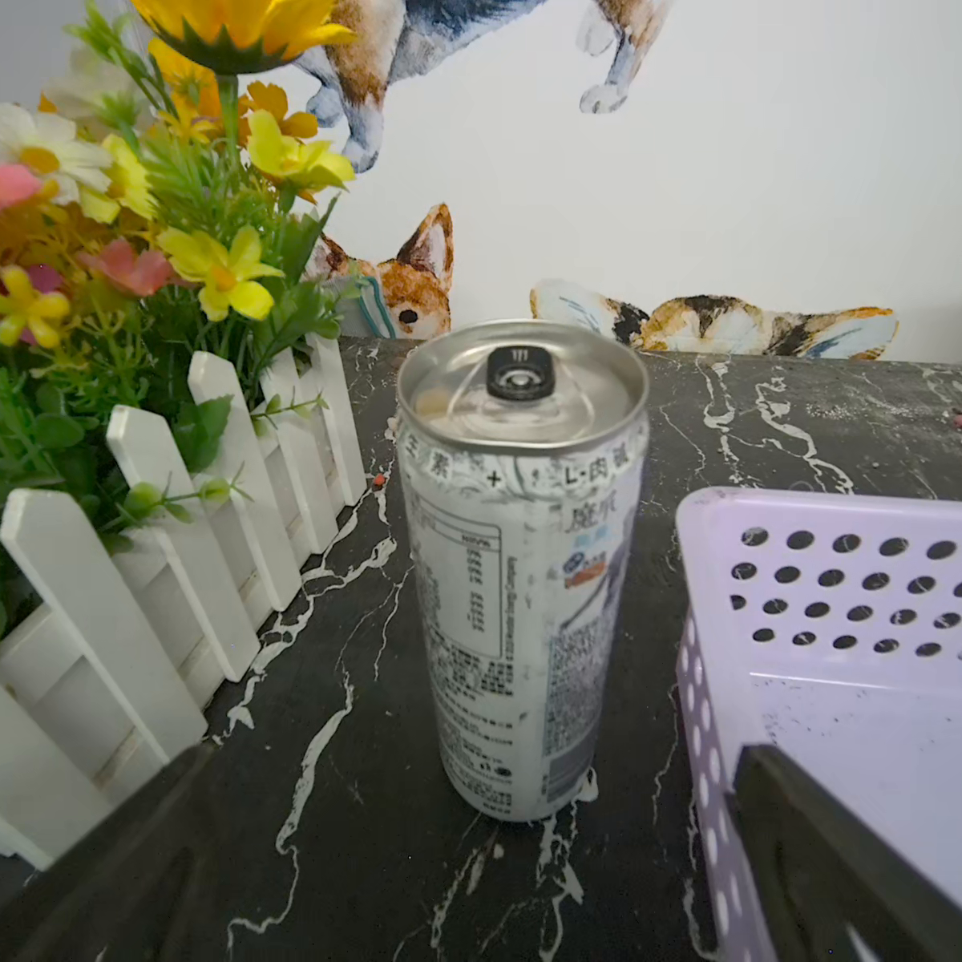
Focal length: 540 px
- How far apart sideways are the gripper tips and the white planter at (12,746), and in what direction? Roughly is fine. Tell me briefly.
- Close to 12 cm to the left.
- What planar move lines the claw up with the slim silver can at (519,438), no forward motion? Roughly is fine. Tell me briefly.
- 1 cm to the right and 5 cm up.
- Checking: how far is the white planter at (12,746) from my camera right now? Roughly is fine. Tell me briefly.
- Its depth is about 14 cm.
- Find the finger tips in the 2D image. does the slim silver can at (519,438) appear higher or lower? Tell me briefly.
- In the 2D image, the slim silver can at (519,438) appears higher than the finger tips.
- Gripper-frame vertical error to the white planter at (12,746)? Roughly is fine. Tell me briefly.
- It's 3 cm down.
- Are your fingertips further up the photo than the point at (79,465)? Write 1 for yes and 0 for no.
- 0.
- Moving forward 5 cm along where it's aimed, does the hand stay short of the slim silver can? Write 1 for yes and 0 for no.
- 0
